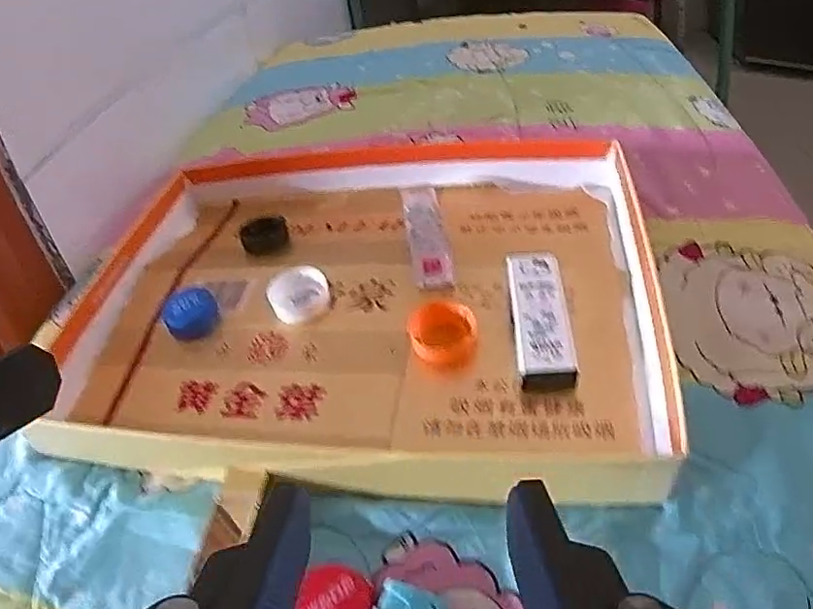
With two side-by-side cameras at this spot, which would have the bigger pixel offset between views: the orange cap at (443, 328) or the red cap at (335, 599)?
the red cap
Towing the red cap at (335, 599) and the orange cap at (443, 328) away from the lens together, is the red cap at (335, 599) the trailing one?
yes
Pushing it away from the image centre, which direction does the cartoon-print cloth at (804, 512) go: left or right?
right
